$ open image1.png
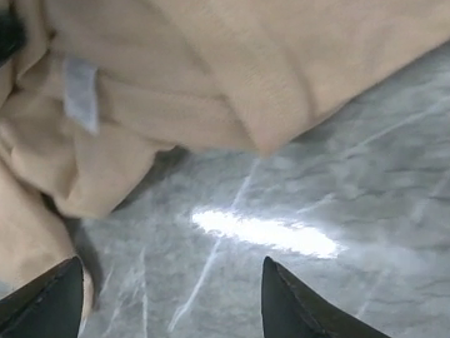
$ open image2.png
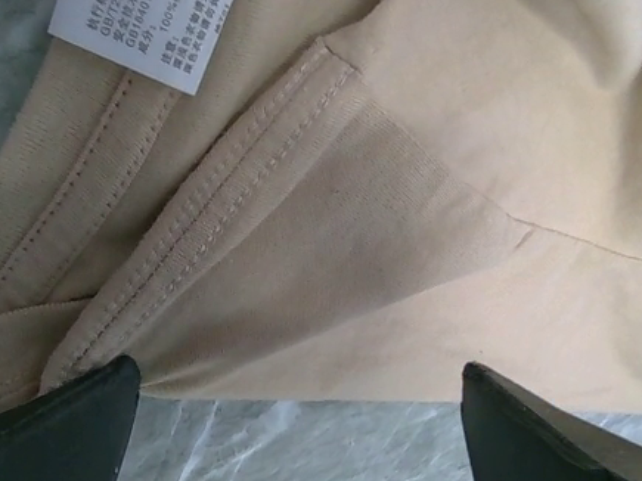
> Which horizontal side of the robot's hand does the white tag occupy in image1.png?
left
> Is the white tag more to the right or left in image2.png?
left
